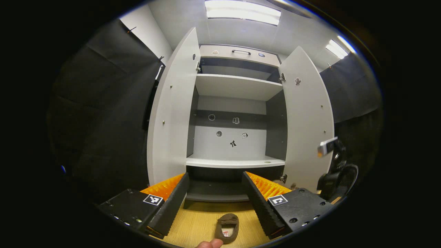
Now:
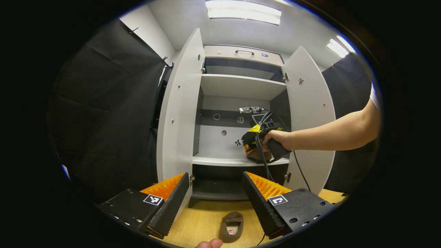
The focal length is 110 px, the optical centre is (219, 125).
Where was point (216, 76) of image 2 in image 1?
[212, 76]
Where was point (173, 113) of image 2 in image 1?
[164, 114]
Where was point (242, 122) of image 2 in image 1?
[237, 123]
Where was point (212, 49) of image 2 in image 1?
[208, 49]
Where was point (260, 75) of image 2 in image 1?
[256, 76]
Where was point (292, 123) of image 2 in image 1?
[288, 124]
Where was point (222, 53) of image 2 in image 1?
[218, 53]
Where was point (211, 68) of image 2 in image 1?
[207, 68]
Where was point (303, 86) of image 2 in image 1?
[300, 87]
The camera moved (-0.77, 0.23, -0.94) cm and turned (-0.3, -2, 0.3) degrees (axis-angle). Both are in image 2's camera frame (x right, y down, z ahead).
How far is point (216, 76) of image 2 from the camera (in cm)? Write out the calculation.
Match in image 1: (212, 76)
Lens distortion: too large to triangulate
Depth by eye: about 50.6 cm
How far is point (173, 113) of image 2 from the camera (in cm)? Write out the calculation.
Match in image 1: (164, 114)
Lens distortion: too large to triangulate
Depth by eye: about 22.7 cm
